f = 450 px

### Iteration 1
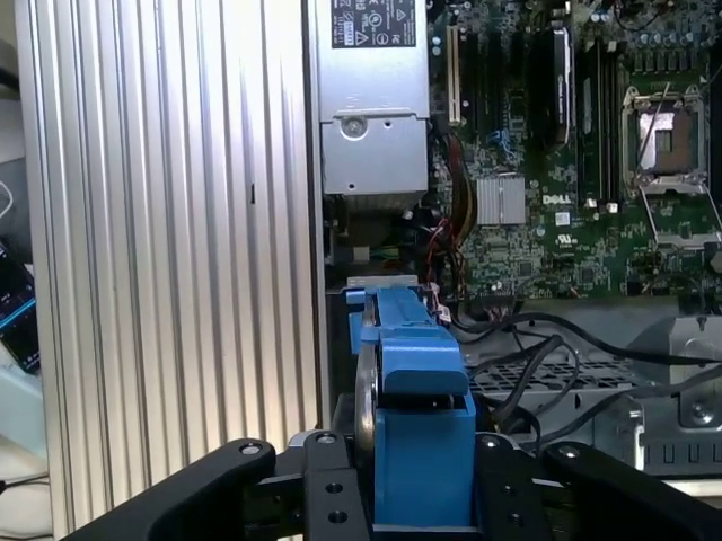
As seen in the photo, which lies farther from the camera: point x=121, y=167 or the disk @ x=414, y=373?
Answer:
Point x=121, y=167

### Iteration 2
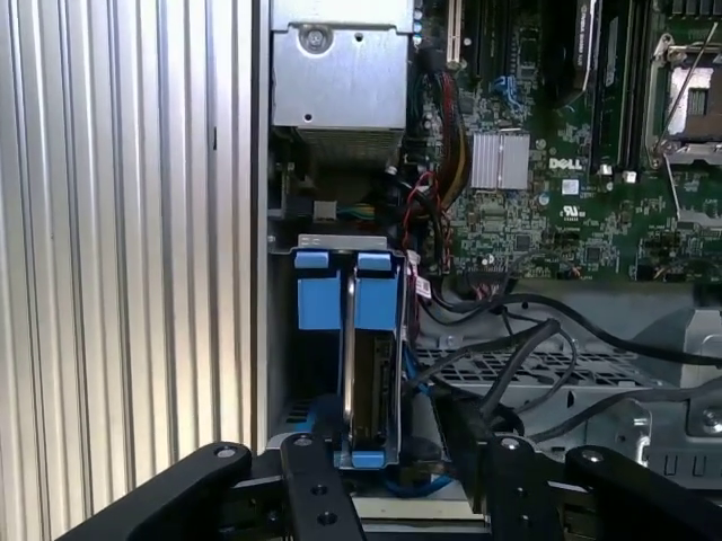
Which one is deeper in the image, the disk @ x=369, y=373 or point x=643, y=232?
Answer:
Point x=643, y=232
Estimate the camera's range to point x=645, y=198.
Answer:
0.359 m
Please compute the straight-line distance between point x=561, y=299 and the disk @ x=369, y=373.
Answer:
0.222 m
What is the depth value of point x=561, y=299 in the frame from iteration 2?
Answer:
0.379 m

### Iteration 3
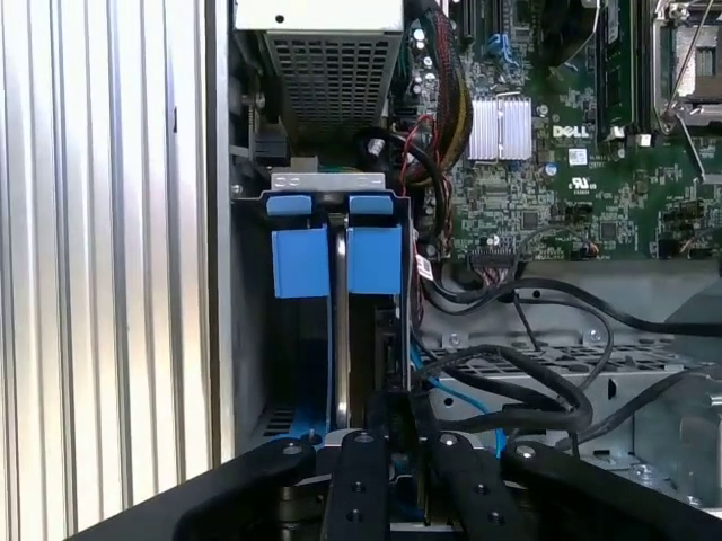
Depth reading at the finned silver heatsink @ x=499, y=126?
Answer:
0.311 m
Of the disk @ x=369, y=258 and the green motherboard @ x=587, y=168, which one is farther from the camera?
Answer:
The green motherboard
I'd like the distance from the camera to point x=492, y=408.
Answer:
0.214 m
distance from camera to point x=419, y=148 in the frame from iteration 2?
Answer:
0.347 m
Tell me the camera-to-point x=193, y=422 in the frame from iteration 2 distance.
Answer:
0.384 m
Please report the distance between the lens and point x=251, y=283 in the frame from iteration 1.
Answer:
0.427 m
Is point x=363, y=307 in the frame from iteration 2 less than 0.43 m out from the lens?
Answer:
Yes
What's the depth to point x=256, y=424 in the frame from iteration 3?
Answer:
0.218 m
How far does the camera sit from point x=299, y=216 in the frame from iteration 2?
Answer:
0.242 m
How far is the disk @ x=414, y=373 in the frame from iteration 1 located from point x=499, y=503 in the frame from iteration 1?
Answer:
0.032 m
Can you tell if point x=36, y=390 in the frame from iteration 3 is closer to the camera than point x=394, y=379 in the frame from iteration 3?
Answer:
No
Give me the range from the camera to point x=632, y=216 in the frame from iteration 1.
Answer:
0.416 m
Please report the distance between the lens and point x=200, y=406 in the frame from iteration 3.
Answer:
0.319 m
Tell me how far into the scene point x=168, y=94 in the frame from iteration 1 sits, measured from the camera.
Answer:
0.421 m
